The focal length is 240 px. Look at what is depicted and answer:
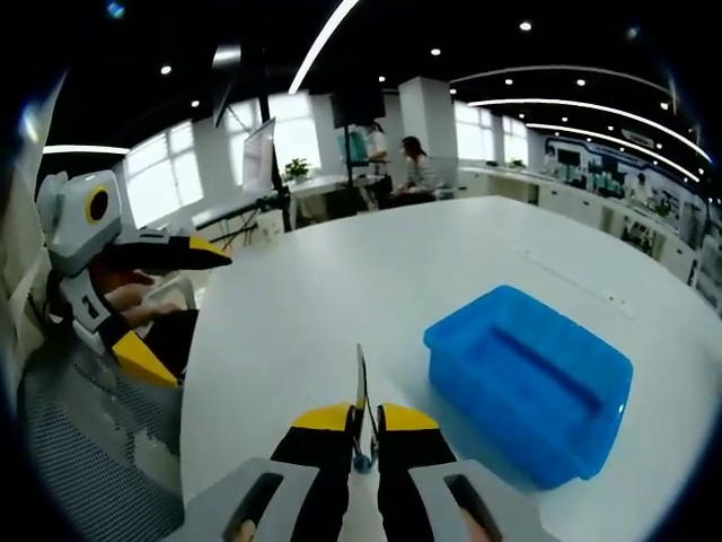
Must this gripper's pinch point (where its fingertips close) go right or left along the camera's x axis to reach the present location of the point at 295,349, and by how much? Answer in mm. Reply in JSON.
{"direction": "left", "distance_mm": 78}

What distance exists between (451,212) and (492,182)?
2685mm

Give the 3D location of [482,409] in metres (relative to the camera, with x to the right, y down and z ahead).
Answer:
(0.081, 0.082, 0.135)

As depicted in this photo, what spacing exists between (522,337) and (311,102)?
4915 millimetres

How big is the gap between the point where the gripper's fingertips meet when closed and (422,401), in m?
0.073

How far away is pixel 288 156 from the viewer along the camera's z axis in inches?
146.66

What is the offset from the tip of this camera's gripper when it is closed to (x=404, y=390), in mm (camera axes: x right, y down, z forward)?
(30, 23, 62)

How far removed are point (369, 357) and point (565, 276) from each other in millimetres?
364

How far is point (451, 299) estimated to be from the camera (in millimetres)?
291

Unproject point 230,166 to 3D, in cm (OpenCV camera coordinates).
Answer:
(-241.4, -223.5, 342.8)

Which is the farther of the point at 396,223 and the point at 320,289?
the point at 396,223

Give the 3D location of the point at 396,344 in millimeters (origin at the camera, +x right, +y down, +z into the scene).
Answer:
(33, 56, 236)

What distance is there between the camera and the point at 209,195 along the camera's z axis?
137.07 inches

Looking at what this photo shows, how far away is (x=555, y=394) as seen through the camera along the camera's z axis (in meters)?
0.145

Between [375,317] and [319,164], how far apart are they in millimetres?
4528

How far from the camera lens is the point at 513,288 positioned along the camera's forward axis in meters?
0.204

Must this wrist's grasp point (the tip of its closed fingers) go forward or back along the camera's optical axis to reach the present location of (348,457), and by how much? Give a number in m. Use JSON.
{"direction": "back", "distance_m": 0.065}

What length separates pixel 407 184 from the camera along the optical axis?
2151 millimetres

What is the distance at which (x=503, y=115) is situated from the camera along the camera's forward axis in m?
3.975

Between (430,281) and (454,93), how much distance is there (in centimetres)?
539.3

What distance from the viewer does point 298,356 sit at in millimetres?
235

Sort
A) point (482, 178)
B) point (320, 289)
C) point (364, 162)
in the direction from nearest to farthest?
1. point (320, 289)
2. point (364, 162)
3. point (482, 178)

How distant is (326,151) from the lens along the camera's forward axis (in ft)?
12.989

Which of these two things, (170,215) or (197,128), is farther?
(170,215)

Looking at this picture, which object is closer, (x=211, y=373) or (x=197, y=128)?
(x=211, y=373)

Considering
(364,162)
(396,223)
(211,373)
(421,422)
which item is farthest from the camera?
(364,162)

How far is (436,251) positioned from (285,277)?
0.895 feet
